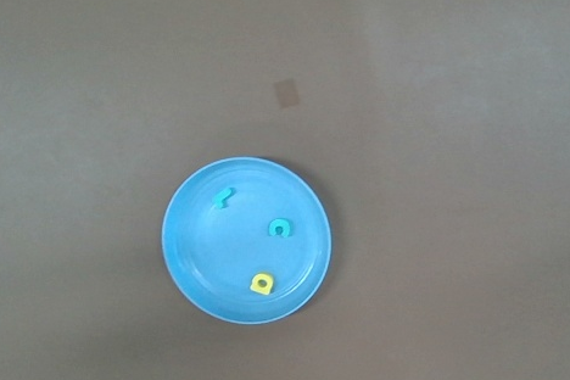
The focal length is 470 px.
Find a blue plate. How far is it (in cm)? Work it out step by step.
Pixel: (245, 224)
Opposite edges: (186, 180), (306, 300)
Apparent size = sqrt((306 - 186)^2 + (300 - 180)^2) = 170 px
Actual size: about 19.8 cm
Distance = focal length * actual size / apparent size = 470 * 19.8 / 170 = 54.7 cm
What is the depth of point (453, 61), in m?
0.525
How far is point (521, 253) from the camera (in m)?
0.562
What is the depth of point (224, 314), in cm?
56.7
